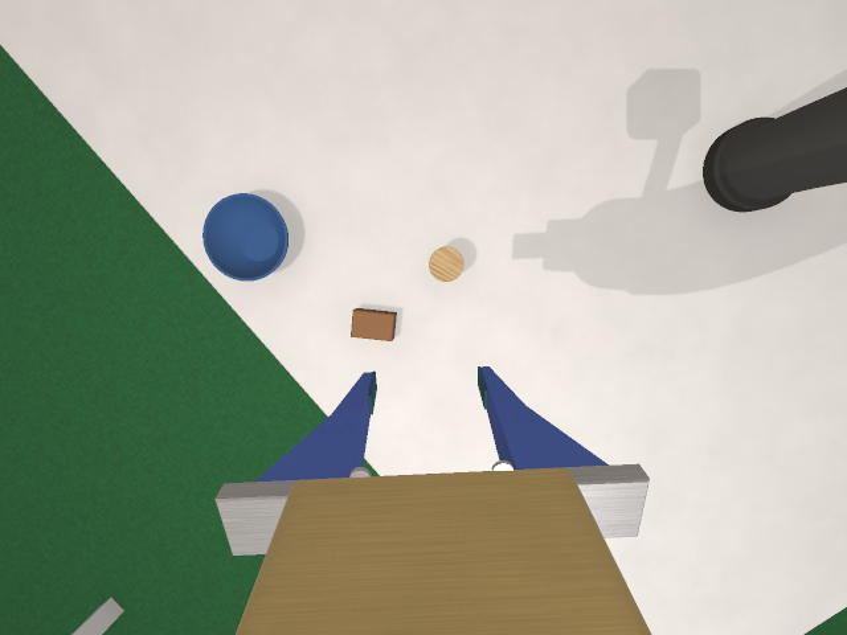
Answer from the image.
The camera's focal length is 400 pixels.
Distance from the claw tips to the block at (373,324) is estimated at 269 mm.
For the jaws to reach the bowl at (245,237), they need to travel 195 mm left, 3 mm up and 305 mm forward.
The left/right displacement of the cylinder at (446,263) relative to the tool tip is 25 mm right.
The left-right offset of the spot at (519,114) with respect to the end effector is 105 mm right.
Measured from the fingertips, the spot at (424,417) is 311 mm away.
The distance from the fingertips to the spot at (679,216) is 399 mm.
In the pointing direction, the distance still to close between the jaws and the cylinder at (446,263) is 241 mm.
